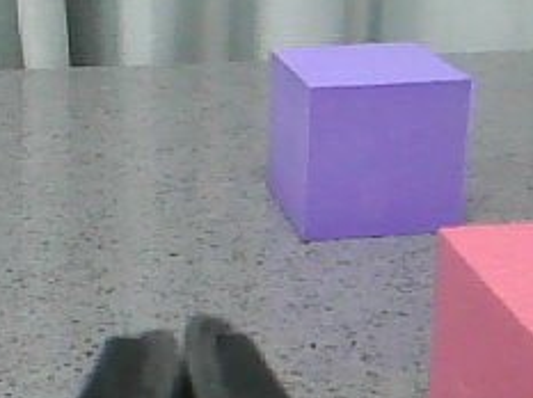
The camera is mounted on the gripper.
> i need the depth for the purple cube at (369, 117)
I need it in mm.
Maybe 401 mm.
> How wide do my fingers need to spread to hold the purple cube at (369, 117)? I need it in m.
It's about 0.08 m across.
